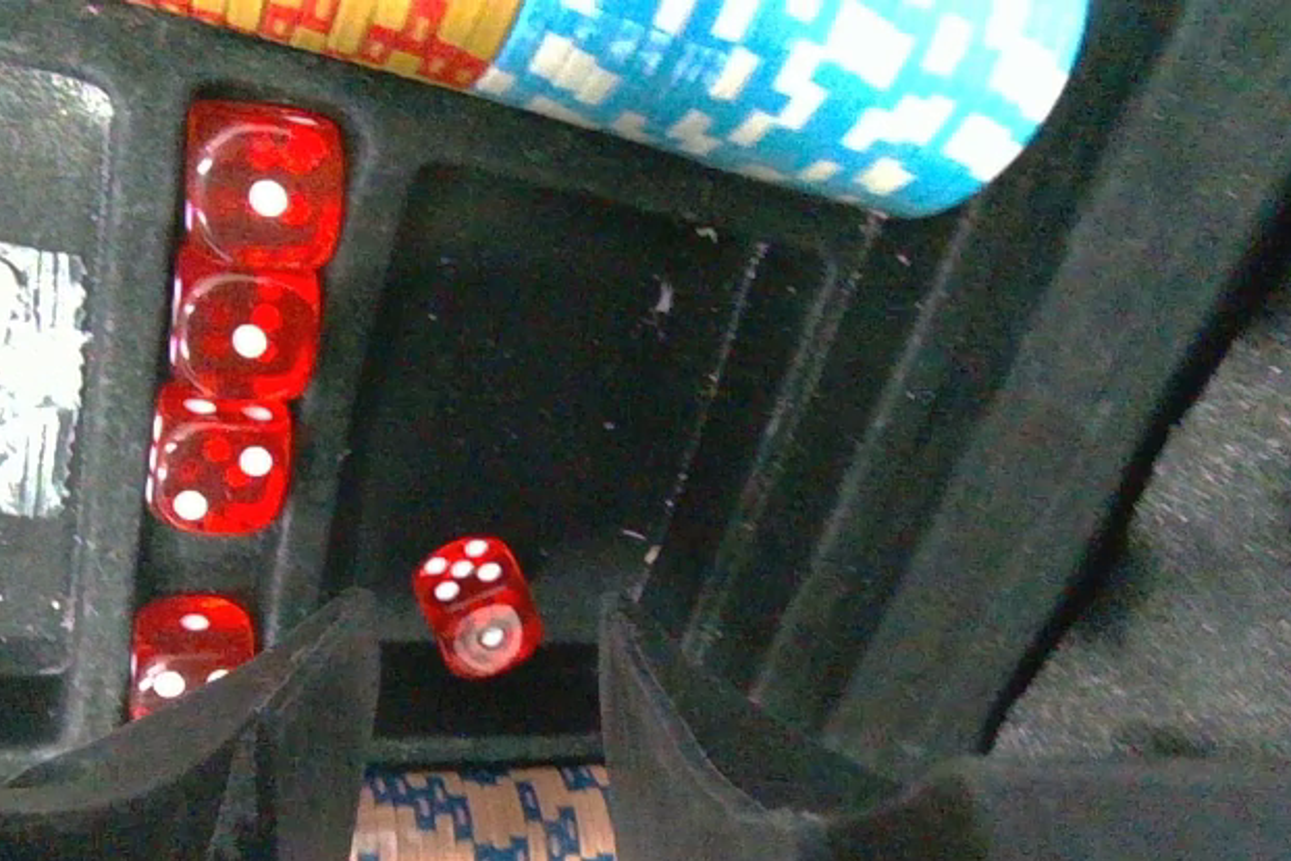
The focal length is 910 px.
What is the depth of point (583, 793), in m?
0.168
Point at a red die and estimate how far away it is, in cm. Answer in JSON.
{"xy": [468, 583], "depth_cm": 15.5}
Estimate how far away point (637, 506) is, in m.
0.171
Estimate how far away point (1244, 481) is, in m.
0.129
